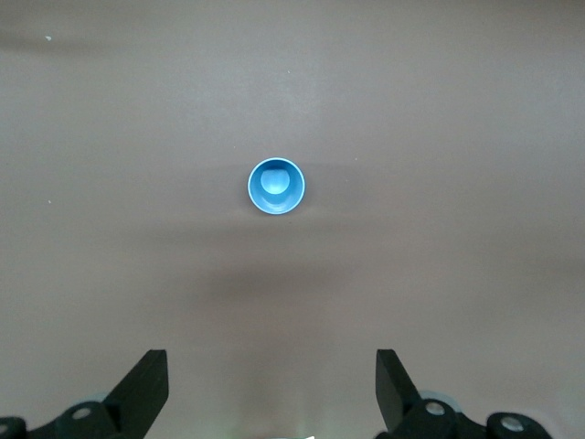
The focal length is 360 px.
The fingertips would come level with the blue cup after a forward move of 426 mm.
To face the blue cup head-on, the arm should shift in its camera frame up.
